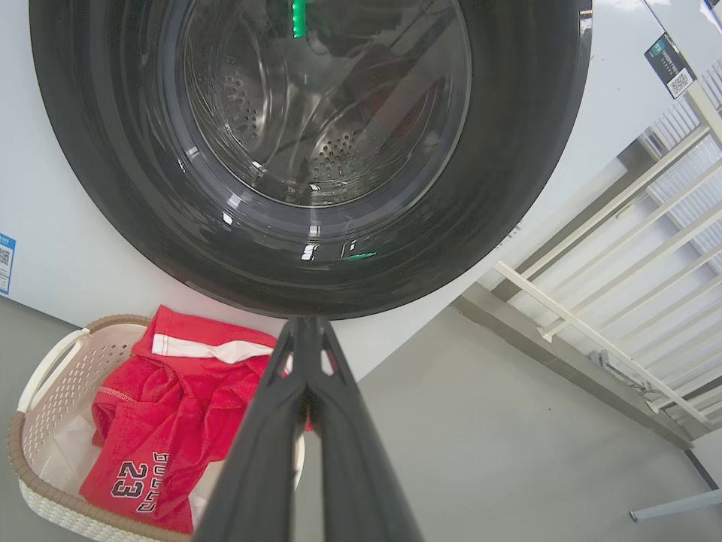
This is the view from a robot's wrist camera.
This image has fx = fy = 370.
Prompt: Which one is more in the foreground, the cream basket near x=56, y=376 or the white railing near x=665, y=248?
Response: cream basket

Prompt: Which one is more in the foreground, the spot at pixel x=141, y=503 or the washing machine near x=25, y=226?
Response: spot at pixel x=141, y=503

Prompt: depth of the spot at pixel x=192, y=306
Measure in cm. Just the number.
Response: 48.9

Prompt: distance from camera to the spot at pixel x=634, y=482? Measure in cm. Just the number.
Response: 150.4

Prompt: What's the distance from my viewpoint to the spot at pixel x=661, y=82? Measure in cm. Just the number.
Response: 39.1

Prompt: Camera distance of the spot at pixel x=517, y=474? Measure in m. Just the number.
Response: 1.026

